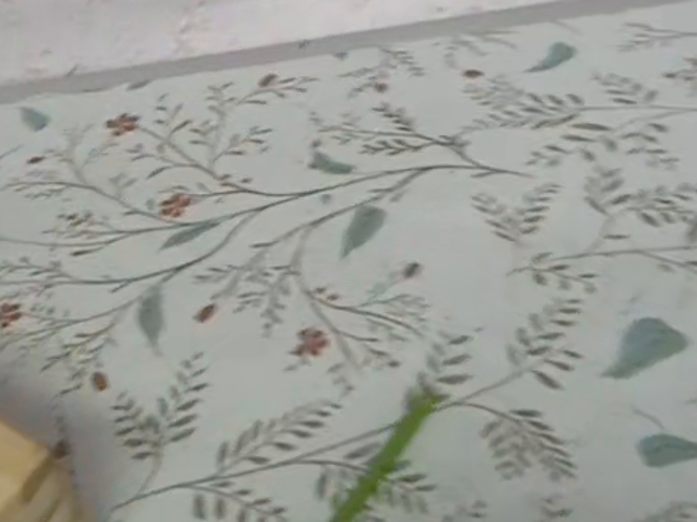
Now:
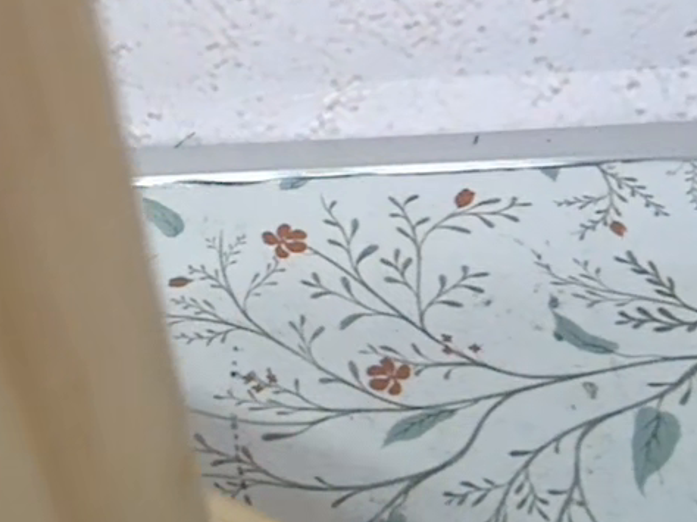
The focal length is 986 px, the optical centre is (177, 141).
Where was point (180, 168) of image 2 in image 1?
[62, 88]
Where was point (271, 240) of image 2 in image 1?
[111, 125]
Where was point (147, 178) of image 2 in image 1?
[32, 97]
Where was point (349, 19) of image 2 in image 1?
out of view
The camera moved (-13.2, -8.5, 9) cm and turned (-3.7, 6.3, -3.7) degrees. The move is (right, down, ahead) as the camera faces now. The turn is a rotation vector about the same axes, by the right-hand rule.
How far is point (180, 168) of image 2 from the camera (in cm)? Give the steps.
In image 1: (62, 88)
Lens distortion: small
With the camera's turn undone = (62, 88) rotated by (3.7, -6.3, 3.7) degrees = (-45, 11)
Disparity in x = -45 − 180 = -225 px
Pixels from centre = -45 − 177 = -222 px
Depth = (focal length × move right − pixels from centre × move ahead) ÷ disparity = (986 × (-13.2) − (-222) × 9) ÷ (-225) = (-13015.2 − (-1998)) ÷ (-225) = -11017.2 ÷ (-225) = 49.0 cm
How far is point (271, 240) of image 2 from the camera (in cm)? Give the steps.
In image 1: (111, 125)
Lens distortion: small
With the camera's turn undone = (111, 125) rotated by (3.7, -6.3, 3.7) degrees = (4, 53)
Disparity in x = 4 − 271 = -267 px
Pixels from centre = 4 − 177 = -173 px
Depth = (focal length × move right − pixels from centre × move ahead) ÷ disparity = (986 × (-13.2) − (-173) × 9) ÷ (-267) = (-13015.2 − (-1557)) ÷ (-267) = -11458.2 ÷ (-267) = 42.9 cm
